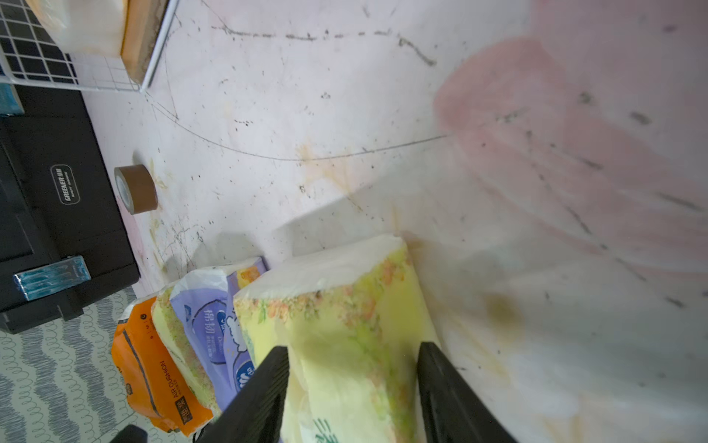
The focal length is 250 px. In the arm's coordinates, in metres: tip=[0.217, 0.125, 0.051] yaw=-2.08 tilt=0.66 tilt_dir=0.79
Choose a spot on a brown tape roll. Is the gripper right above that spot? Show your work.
Brown tape roll: at (134, 180)
Where the gripper would land: (352, 357)
Gap right in the image ≈ -0.337 m
Gap up in the image ≈ 0.026 m
Image right, in the arm's axes = (cos(yaw), sin(yaw)) = (cos(-2.08), sin(-2.08)) = (-0.487, -0.873)
Image up, in the arm's axes = (-sin(yaw), cos(yaw)) = (0.873, -0.487)
Move = gap right × image right + gap up × image up = -0.337 × (-0.487, -0.873) + 0.026 × (0.873, -0.487) = (0.187, 0.282) m
New position = tip + move = (0.217, 0.125) + (0.187, 0.282) = (0.404, 0.407) m
Distance to move = √(0.187² + 0.282²) = 0.338 m
Lined up (within 0.02 m)? 0.338 ≥ 0.02, so no
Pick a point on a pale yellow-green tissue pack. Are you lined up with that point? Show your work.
Pale yellow-green tissue pack: at (337, 305)
Where the gripper would land: (352, 357)
Gap right in the image ≈ -0.002 m
Gap up in the image ≈ 0.023 m
Image right, in the arm's axes = (cos(yaw), sin(yaw)) = (cos(-2.08), sin(-2.08)) = (-0.487, -0.873)
Image up, in the arm's axes = (-sin(yaw), cos(yaw)) = (0.873, -0.487)
Move = gap right × image right + gap up × image up = -0.002 × (-0.487, -0.873) + 0.023 × (0.873, -0.487) = (0.021, -0.009) m
New position = tip + move = (0.217, 0.125) + (0.021, -0.009) = (0.238, 0.116) m
Distance to move = √(0.021² + (-0.009)²) = 0.023 m
Lined up (within 0.02 m)? 0.023 ≥ 0.02, so no
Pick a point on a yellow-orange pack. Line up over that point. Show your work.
Yellow-orange pack: at (160, 397)
Where the gripper would land: (352, 357)
Gap right in the image ≈ -0.229 m
Gap up in the image ≈ -0.170 m
Image right, in the arm's axes = (cos(yaw), sin(yaw)) = (cos(-2.08), sin(-2.08)) = (-0.487, -0.873)
Image up, in the arm's axes = (-sin(yaw), cos(yaw)) = (0.873, -0.487)
Move = gap right × image right + gap up × image up = -0.229 × (-0.487, -0.873) + (-0.170) × (0.873, -0.487) = (-0.037, 0.283) m
New position = tip + move = (0.217, 0.125) + (-0.037, 0.283) = (0.180, 0.408) m
Distance to move = √((-0.037)² + 0.283²) = 0.285 m
Lined up before moving (within 0.02 m)? 0.285 ≥ 0.02, so no
